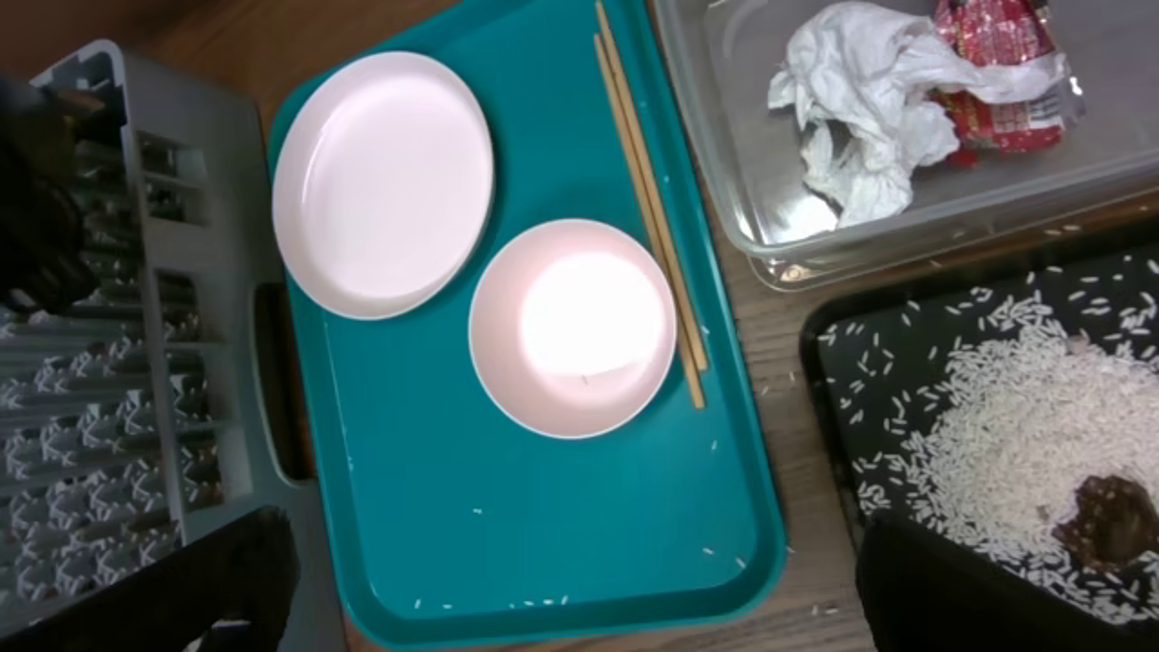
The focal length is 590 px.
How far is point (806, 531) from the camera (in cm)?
31.9
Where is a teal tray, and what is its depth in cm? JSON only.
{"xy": [622, 540], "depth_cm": 35.3}
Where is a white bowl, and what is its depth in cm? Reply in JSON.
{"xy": [573, 308], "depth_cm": 36.6}
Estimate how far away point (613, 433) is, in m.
0.359
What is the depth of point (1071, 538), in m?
0.274
